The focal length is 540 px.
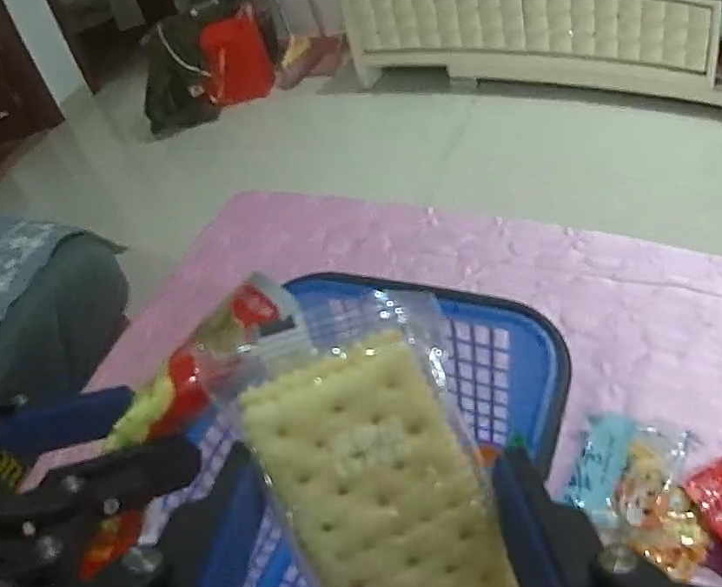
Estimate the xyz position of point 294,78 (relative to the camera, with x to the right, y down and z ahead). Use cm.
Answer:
(-25.0, -80.5, 186.5)

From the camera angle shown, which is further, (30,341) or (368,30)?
(368,30)

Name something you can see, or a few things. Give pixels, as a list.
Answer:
- blue basket [499, 365]

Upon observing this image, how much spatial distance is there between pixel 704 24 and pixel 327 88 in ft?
4.10

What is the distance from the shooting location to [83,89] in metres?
2.55

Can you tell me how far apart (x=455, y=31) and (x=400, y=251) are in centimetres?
122.4

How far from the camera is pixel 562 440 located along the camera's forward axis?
1.042ft

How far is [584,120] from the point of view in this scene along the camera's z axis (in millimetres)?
1310

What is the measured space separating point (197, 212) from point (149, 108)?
2.097 feet

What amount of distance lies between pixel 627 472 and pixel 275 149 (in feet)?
4.83

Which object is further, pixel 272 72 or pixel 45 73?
pixel 45 73

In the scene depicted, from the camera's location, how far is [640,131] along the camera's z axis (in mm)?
1228

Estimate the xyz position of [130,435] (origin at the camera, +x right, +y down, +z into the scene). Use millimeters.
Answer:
(-70, 42, 146)

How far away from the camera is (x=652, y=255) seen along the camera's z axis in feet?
1.32

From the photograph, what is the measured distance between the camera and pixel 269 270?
1.630 feet

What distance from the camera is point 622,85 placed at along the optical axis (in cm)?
131.0

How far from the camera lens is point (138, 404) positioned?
0.15m

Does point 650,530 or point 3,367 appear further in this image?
point 3,367
